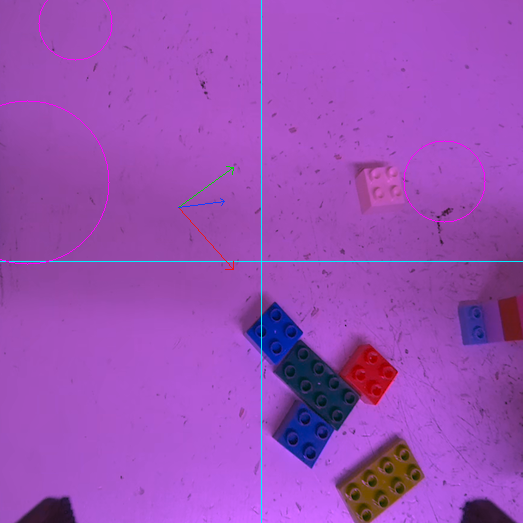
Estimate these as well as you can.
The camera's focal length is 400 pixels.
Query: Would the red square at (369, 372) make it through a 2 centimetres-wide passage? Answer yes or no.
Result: no
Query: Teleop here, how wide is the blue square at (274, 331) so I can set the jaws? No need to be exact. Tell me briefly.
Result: Close to 3 centimetres.
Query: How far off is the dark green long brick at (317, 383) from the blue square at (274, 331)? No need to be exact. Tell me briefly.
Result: 5 centimetres or so.
